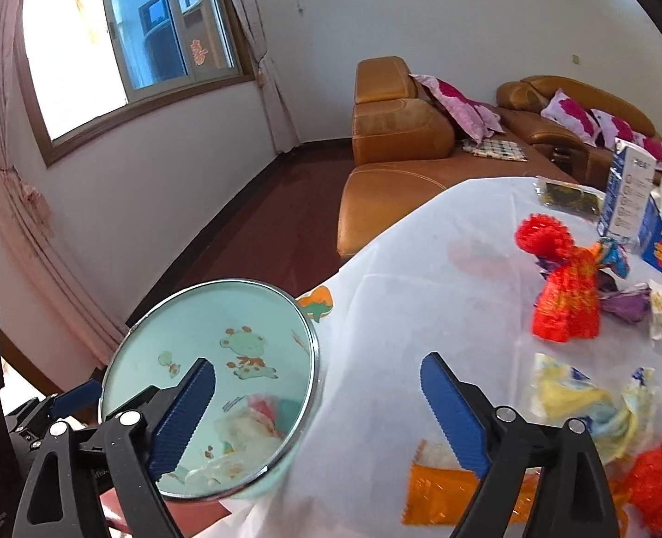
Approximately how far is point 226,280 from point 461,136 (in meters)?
1.405

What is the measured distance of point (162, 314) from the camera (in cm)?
27.1

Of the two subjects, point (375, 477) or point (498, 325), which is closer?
point (375, 477)

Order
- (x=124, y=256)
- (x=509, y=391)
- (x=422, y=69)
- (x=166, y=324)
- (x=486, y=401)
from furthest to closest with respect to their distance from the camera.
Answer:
(x=422, y=69) → (x=124, y=256) → (x=166, y=324) → (x=509, y=391) → (x=486, y=401)

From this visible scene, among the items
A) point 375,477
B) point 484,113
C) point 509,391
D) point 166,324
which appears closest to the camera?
point 375,477

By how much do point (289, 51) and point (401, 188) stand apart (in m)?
2.045

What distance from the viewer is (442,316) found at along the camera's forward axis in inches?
7.65

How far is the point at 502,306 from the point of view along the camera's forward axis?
19.4cm

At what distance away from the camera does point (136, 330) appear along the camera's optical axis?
247 mm

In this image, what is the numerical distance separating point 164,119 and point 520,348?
1623mm

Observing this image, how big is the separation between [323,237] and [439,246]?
125.0cm

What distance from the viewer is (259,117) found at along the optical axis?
2.058 metres

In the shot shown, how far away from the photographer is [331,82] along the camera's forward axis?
2.114 metres

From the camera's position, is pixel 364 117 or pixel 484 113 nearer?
pixel 364 117

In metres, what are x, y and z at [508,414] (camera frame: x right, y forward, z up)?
(0.056, 0.068, -0.044)

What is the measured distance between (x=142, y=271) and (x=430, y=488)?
1365 millimetres

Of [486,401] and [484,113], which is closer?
[486,401]

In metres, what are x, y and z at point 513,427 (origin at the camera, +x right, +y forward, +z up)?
(0.055, 0.061, -0.045)

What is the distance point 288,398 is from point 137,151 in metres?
1.288

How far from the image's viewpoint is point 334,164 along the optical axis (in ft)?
7.677

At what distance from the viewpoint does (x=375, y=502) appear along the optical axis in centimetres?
10.6

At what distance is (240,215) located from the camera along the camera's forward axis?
1.854 metres

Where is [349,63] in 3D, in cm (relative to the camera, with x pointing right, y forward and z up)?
(18.2, 198.0, 176.3)
